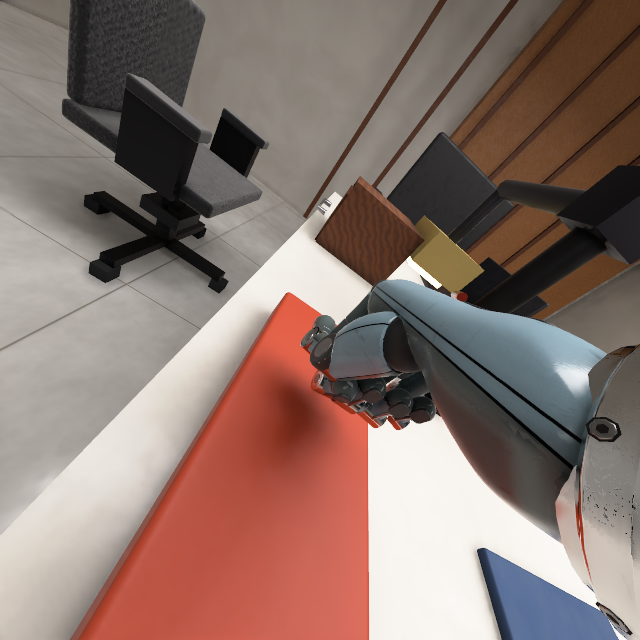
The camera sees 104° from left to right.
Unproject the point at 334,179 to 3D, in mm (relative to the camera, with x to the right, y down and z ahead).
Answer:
(174, -1689, 2969)

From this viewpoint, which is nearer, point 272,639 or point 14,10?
point 272,639

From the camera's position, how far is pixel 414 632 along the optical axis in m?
0.183

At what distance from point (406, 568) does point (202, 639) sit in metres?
0.186

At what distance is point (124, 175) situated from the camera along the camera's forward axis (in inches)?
61.67

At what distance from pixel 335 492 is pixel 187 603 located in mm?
94

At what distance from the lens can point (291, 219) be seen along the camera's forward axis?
2882mm

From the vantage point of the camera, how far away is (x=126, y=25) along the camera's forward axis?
775 mm

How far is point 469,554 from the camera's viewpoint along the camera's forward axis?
0.853 ft

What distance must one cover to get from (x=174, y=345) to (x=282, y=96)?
2964 millimetres

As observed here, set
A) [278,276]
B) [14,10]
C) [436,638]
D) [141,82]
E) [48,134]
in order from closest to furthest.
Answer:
[436,638], [278,276], [141,82], [48,134], [14,10]

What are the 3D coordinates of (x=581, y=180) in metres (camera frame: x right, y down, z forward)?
(2.592, -1.383, 2.449)

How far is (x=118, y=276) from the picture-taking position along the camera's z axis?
1.075m

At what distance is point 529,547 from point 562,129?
3.442 meters

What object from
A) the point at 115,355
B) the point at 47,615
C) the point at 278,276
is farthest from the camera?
the point at 115,355

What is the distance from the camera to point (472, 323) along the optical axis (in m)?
0.071

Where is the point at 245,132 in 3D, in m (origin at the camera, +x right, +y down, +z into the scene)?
(-0.356, -0.897, 1.181)

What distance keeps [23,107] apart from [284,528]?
2.511m

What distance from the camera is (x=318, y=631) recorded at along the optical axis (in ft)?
0.387

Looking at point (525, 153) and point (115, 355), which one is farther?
point (525, 153)

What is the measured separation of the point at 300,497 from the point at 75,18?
4.148ft

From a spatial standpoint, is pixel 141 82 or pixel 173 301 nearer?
pixel 141 82

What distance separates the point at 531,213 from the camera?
2.661 metres
